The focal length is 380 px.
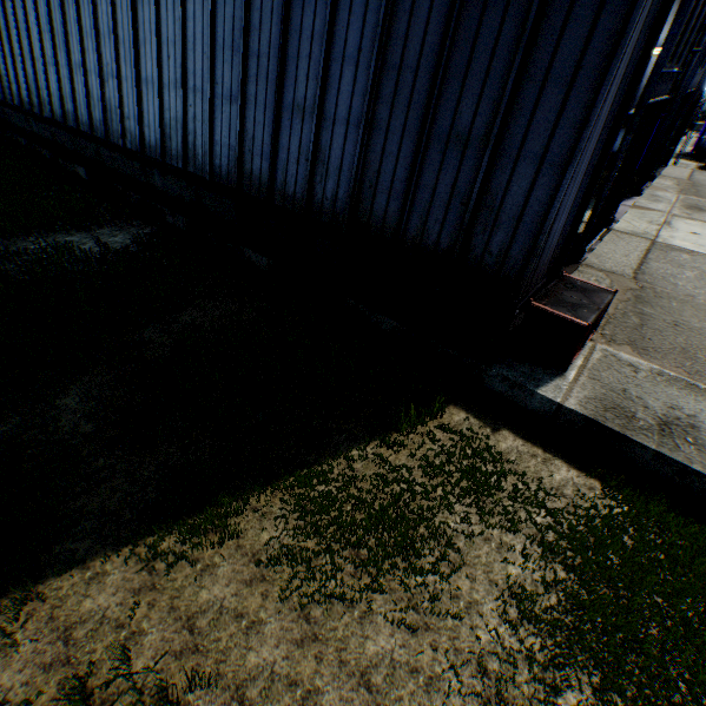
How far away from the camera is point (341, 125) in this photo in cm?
844

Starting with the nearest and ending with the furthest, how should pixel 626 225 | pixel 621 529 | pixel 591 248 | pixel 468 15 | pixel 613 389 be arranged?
pixel 621 529
pixel 468 15
pixel 613 389
pixel 591 248
pixel 626 225

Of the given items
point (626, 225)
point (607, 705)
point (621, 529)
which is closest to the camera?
point (607, 705)

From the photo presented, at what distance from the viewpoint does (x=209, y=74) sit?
1052 centimetres

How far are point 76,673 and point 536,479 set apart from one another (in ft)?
22.0

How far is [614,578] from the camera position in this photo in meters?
5.20

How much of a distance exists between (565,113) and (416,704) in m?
8.34

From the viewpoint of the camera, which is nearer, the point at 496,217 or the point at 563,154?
the point at 563,154

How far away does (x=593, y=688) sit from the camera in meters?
4.39

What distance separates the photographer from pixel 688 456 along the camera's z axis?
6231 mm

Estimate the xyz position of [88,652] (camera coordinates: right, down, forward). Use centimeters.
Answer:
(-309, 350, 460)

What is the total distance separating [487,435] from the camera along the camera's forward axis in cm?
711

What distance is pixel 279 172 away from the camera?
32.9 ft

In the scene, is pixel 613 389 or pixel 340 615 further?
pixel 613 389

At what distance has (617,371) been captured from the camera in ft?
25.7

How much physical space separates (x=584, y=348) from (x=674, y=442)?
261cm

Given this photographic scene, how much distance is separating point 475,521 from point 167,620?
14.5 ft

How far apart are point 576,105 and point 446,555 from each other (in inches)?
280

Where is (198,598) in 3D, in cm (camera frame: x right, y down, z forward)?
(-200, 318, 505)

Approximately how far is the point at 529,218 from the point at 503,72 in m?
2.46

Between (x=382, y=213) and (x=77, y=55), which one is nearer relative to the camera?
(x=382, y=213)

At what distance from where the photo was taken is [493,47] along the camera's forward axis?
619 centimetres

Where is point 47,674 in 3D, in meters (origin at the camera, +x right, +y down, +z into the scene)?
(-3.43, 3.62, 4.44)
